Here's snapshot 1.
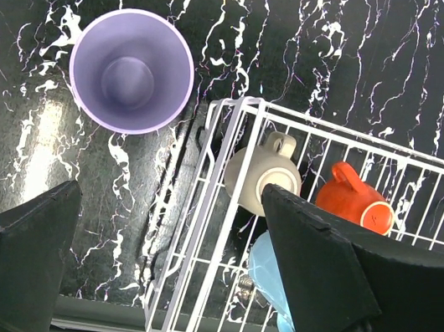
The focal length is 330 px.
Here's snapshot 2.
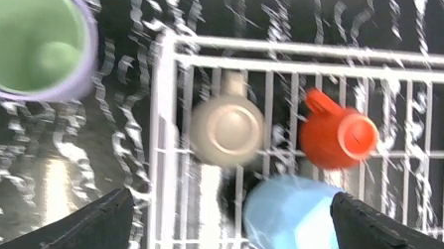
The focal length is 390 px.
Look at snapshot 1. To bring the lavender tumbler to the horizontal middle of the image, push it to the right.
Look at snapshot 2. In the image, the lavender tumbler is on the left.
